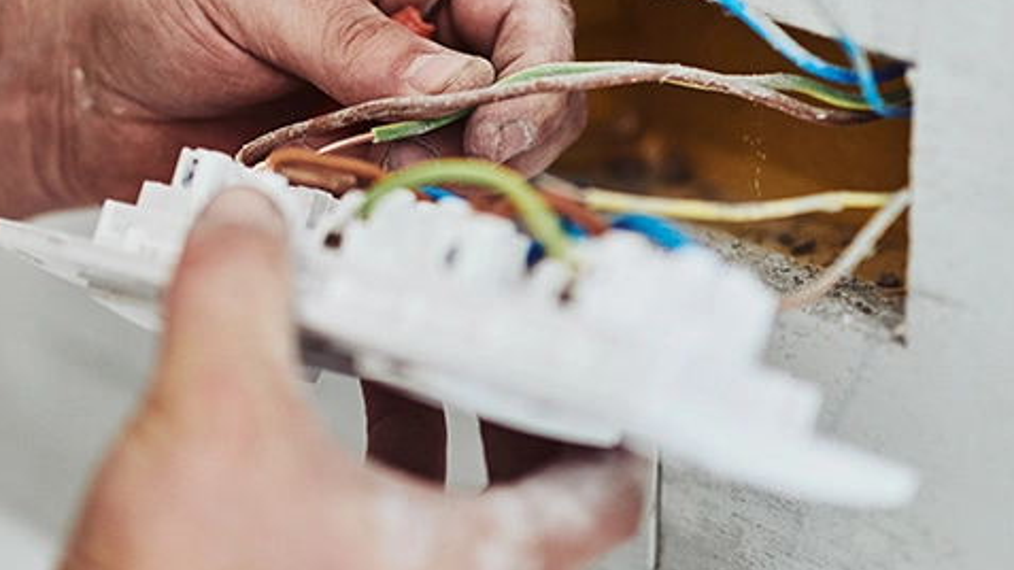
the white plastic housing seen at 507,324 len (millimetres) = 132
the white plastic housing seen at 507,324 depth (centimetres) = 36
